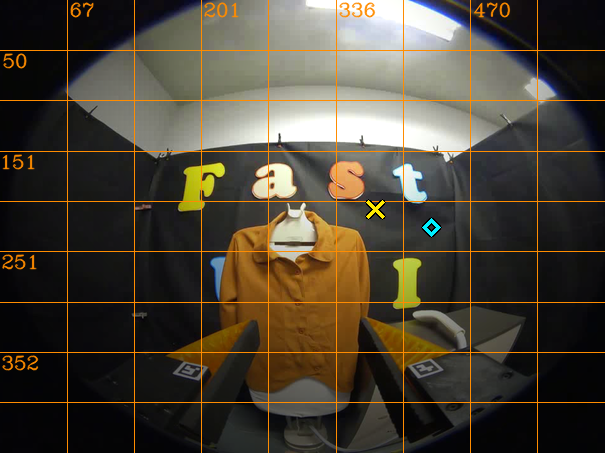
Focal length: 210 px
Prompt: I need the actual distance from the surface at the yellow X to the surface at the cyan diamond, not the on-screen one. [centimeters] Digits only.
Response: 36.1

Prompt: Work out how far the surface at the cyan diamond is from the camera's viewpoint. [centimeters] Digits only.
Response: 101.6

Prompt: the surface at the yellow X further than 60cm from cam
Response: yep

